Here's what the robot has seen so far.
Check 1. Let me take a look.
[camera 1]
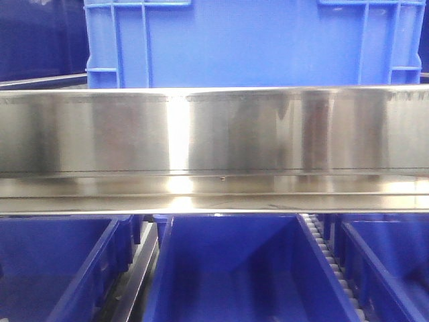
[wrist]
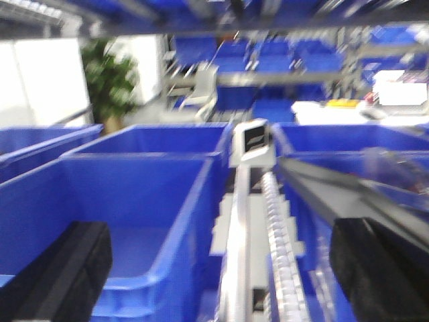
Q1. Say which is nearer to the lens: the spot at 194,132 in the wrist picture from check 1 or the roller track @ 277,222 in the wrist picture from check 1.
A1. The roller track @ 277,222 in the wrist picture from check 1.

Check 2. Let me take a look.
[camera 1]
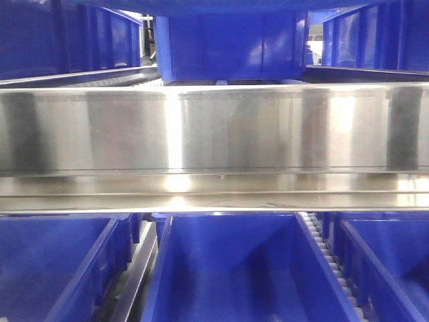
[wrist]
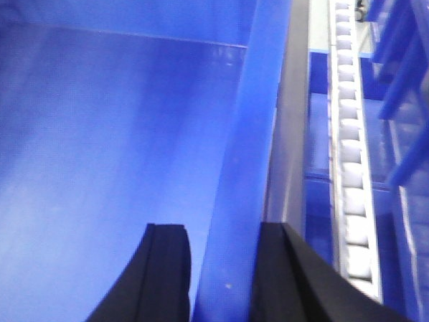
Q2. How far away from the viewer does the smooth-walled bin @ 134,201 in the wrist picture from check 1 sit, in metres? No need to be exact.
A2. 0.69 m.

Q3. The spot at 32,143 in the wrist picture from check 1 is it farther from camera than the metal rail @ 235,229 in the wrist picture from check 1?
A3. Yes.

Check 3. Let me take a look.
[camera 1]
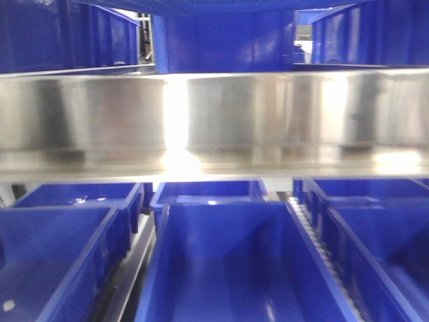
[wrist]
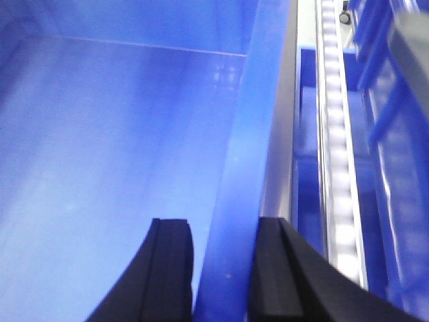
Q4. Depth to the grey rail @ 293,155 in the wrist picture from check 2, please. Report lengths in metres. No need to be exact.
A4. 0.34 m.

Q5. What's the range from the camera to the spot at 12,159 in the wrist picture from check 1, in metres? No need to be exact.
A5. 0.78 m.

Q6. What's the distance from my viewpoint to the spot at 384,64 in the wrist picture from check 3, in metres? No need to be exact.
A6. 0.42 m.

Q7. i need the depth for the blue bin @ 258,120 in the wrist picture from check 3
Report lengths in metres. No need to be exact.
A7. 0.15 m.

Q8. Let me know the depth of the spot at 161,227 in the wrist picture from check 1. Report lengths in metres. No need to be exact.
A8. 0.70 m.

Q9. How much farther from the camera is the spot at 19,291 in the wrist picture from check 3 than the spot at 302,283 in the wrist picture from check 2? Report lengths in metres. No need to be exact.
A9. 0.16 m.

